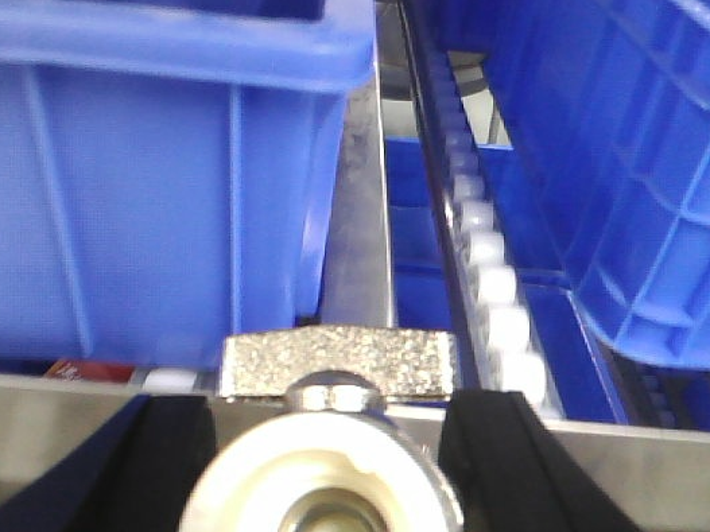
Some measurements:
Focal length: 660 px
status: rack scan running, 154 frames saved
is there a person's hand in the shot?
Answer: No, there's no hand in view.
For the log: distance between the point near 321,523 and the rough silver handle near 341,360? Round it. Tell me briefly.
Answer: About 2 centimeters, straight-line.
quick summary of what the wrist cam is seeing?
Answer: Blue plastic bins on a metal rack with a strip of white rollers, seen past a round white part and dark blurred pieces in the foreground.
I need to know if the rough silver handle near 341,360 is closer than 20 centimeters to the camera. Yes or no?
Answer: yes
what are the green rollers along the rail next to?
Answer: The rollers are white, not green, and they run between the blue bins.
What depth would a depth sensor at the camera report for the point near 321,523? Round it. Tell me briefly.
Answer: Around 9 centimeters.
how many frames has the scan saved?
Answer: 154 frames
